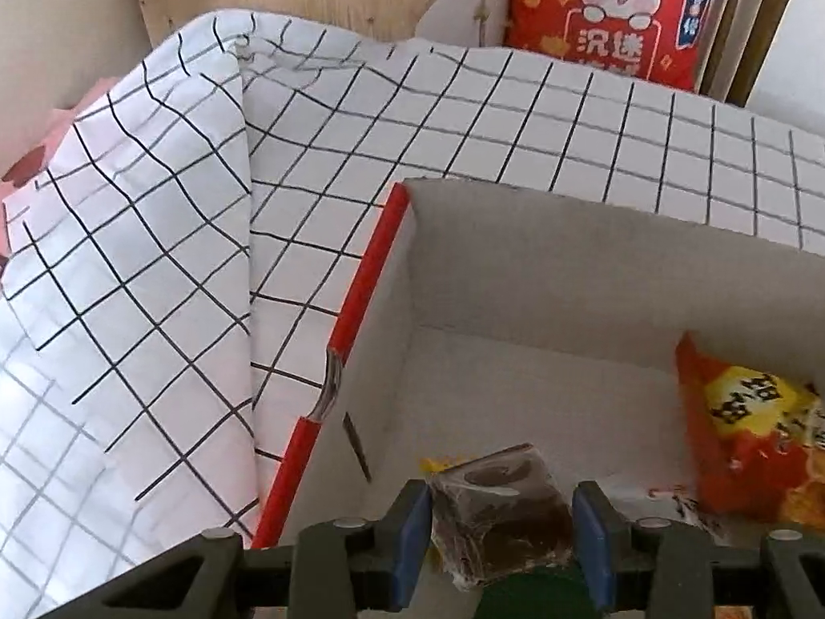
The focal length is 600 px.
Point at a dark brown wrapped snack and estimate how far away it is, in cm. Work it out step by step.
Position in the image: (501, 519)
Opposite edges: (483, 457), (514, 573)
Apparent size = sqrt((514 - 483)**2 + (573 - 457)**2) = 120 px
Real size ~ 3.1 cm
Depth = focal length * real size / apparent size = 600 * 3.1 / 120 = 15.5 cm
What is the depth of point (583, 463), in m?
0.303
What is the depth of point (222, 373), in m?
0.313
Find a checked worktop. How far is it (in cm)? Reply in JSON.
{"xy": [669, 138], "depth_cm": 45.6}
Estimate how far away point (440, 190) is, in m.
0.259
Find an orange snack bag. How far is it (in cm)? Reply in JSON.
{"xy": [765, 443], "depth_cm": 24.3}
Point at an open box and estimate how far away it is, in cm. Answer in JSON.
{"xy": [380, 267], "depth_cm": 23.8}
